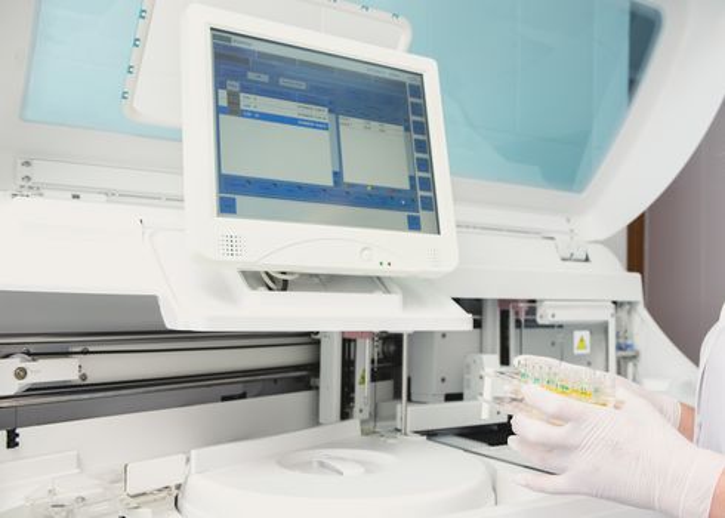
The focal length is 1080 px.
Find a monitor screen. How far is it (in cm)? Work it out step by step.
Pixel: (318, 139)
Edge pixels: (215, 89), (434, 190)
Size in pixels = √((434 - 215)² + (190 - 89)²) = 241 px
Real size ≈ 28.9 cm
Distance from the camera = focal length × real size / size in pixels = 1080 × 28.9 / 241 = 129.5 cm
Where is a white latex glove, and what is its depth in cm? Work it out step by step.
Pixel: (631, 387)
Edge pixels: (521, 355), (679, 412)
Size in pixels = √((679 - 521)² + (412 - 355)²) = 168 px
Real size ≈ 20.7 cm
Distance from the camera = focal length × real size / size in pixels = 1080 × 20.7 / 168 = 133.1 cm
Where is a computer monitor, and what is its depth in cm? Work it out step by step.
Pixel: (312, 153)
Edge pixels: (182, 58), (454, 253)
Size in pixels = √((454 - 182)² + (253 - 58)²) = 335 px
Real size ≈ 39.7 cm
Distance from the camera = focal length × real size / size in pixels = 1080 × 39.7 / 335 = 128.0 cm
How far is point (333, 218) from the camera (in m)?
1.271
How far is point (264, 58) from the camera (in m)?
1.270
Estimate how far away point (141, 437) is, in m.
1.339
